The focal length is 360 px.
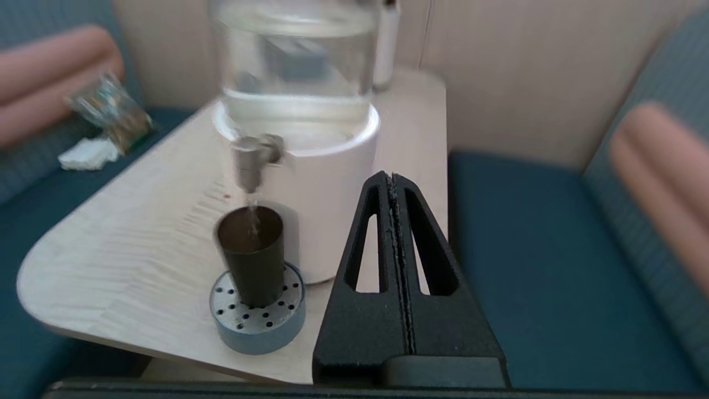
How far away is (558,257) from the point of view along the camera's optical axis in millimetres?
1040

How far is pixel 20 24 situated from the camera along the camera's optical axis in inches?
40.64

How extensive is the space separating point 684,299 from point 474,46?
3.095 feet

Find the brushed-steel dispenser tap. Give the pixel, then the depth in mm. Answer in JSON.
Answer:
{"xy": [252, 158], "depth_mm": 339}

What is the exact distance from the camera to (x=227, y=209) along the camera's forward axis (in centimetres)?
65.2

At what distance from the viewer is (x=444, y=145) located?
0.89m

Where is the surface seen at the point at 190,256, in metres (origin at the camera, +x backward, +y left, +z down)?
(-0.562, 0.261, 0.089)

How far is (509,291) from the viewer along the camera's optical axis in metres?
0.93

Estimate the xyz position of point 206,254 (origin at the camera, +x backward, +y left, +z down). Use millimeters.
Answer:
(-568, 238, 87)

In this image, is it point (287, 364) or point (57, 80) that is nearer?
point (287, 364)

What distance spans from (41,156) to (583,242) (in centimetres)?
172.3

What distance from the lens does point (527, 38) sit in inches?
45.93

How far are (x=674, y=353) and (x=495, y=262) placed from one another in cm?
44.4

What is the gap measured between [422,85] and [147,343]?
3.438ft

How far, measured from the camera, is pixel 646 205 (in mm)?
1021

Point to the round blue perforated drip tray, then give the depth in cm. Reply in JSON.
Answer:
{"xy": [255, 322], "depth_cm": 43.4}

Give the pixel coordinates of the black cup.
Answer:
(251, 252)

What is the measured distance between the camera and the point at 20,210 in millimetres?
1003

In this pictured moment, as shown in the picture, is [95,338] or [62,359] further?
[62,359]

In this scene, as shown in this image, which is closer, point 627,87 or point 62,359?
point 62,359
